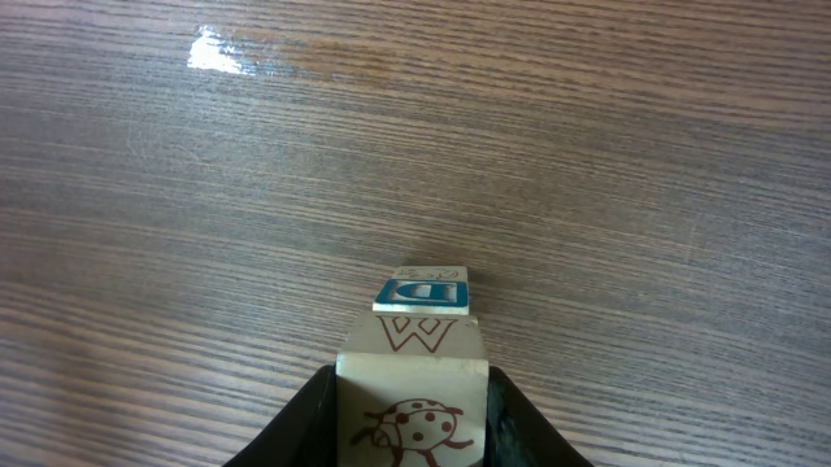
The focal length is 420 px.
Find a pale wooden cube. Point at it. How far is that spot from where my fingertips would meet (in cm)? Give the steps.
Where the fingertips would meet: pixel (410, 386), depth ≈ 9.5 cm
Pale wooden cube: pixel (410, 357), depth ≈ 8.2 cm
Forward = object depth - fingertip depth = 8.2 - 9.5 = -1.3 cm
Right of the fingertips ≈ 0.0 cm
Down from the fingertips ≈ -1.0 cm
Distance = √(forward² + right² + down²) = √((-1.3)² + 0.0² + (-1.0)²) = 1.6 cm
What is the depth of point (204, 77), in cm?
18.7
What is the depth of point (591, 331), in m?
0.18
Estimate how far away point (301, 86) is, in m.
0.18
